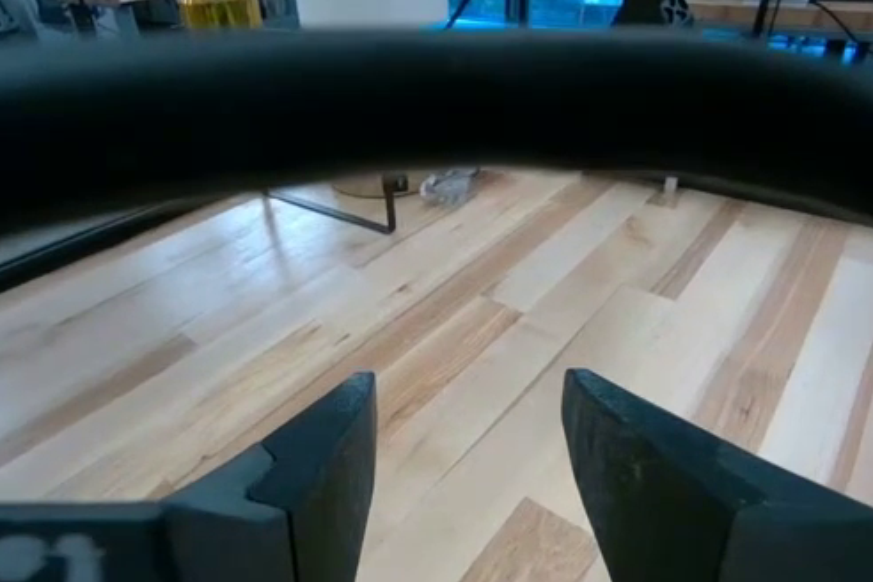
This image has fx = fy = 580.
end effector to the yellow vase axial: 15.5 inches
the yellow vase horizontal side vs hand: left
